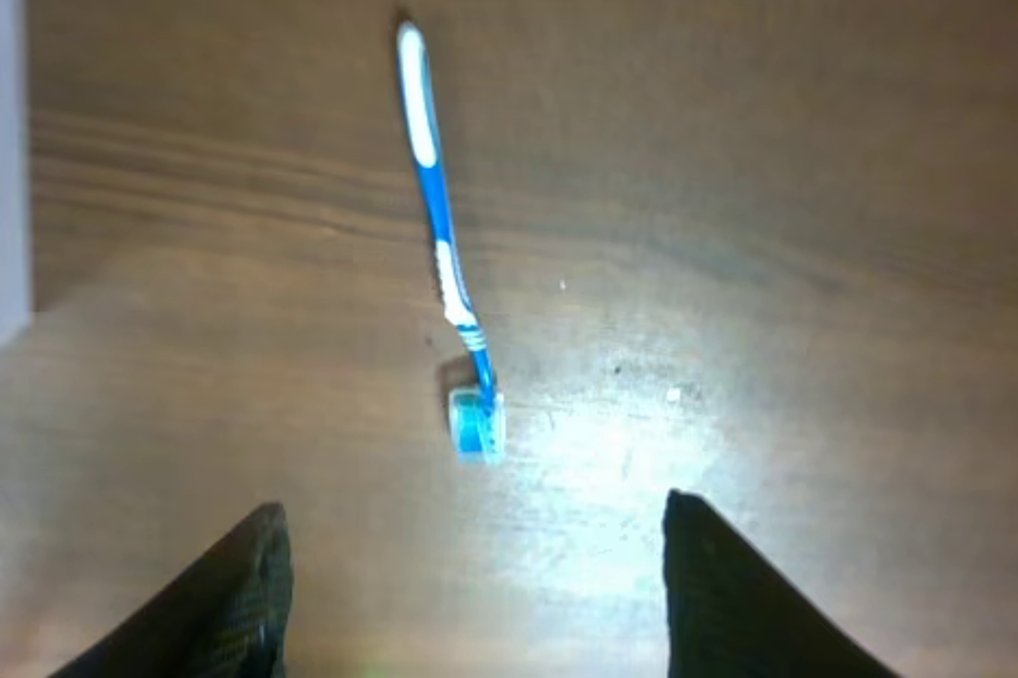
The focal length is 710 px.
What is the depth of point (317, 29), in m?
0.254
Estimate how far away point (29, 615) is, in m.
0.357
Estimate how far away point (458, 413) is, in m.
0.314
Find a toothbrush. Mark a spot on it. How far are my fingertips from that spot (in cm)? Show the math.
Where the fingertips would meet: at (450, 543), depth ≈ 9.5 cm
Toothbrush: at (474, 402), depth ≈ 31.5 cm
Forward = object depth - fingertip depth = 31.5 - 9.5 = 22.0 cm
Right of the fingertips ≈ 1.0 cm
Down from the fingertips ≈ 1.8 cm
Total distance = sqrt(forward^2 + right^2 + down^2) = sqrt(22.0^2 + 1.0^2 + 1.8^2) = 22.1 cm
